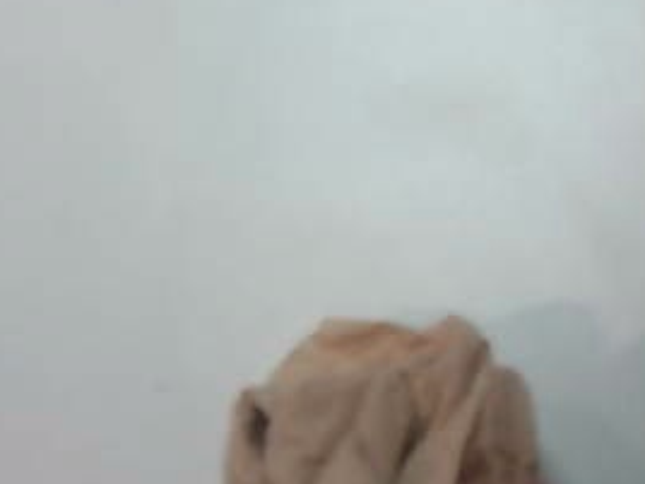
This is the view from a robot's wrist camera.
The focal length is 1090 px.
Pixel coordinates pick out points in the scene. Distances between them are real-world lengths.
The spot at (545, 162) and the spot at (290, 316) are 4.1 cm apart.
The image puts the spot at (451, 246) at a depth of 14.7 cm.
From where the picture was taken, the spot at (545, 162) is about 14.7 cm away.
